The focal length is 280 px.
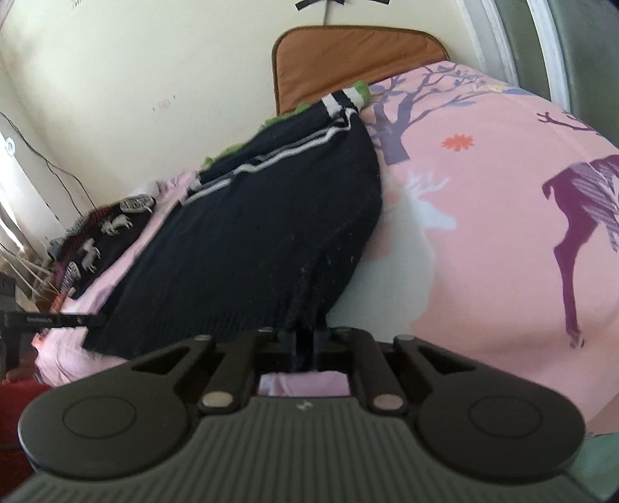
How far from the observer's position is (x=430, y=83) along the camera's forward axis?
373 mm

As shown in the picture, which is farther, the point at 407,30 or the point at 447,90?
the point at 407,30

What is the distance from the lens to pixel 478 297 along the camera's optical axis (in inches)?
4.77

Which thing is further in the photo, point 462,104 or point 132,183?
point 132,183

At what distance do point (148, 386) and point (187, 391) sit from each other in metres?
0.010

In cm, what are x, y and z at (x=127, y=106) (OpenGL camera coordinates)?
(-51.2, 41.8, -65.5)

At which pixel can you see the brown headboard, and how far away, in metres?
(355,54), 0.509 metres

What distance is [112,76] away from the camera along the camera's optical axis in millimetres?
590

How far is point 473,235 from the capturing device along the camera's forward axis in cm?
14.6

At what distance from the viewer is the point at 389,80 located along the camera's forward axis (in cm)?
49.9

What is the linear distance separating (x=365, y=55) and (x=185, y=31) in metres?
0.434

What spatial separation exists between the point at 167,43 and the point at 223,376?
0.791 meters

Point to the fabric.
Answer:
[271,240]

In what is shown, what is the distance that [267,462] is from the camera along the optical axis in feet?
0.132

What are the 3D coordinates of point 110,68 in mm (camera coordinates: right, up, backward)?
(-553, 523, -570)

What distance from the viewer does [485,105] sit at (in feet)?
0.805

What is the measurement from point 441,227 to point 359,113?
0.287m

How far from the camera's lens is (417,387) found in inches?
2.52

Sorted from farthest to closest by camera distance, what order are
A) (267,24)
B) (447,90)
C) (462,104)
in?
(267,24) > (447,90) > (462,104)
